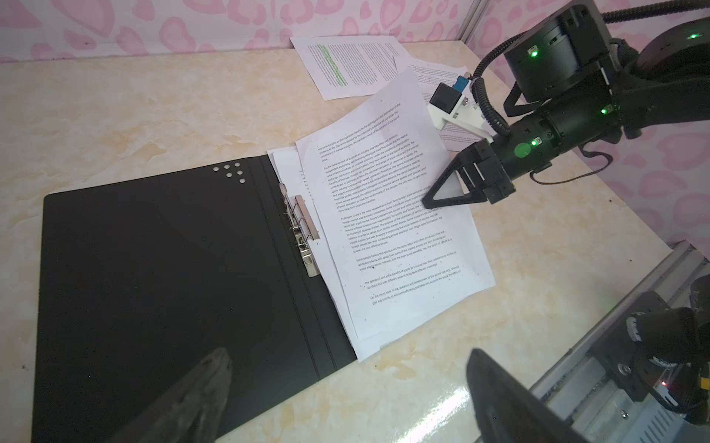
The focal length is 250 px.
In camera coordinates, the point at (314, 43) has a depth of fifty-eight centimetres.
Measured from the camera, the farther of the files seen at (286, 168) and the point at (587, 198) is the point at (587, 198).
Of the point at (405, 366) and the point at (570, 336), the one sitting further away is the point at (570, 336).
The distance separating the metal clip seen at (298, 231) and the files seen at (286, 168) is roughly eleven centimetres.
The actual distance between the point at (405, 366) and the point at (570, 336) is close to twenty-six centimetres.
From the viewpoint of this photo, the point at (477, 164) is twenty-eight centimetres away.
In this image, the depth of the metal clip seen at (298, 231) is roughly thirty-four centimetres.
Looking at the point at (540, 241) and the point at (240, 247), the one further back is the point at (540, 241).
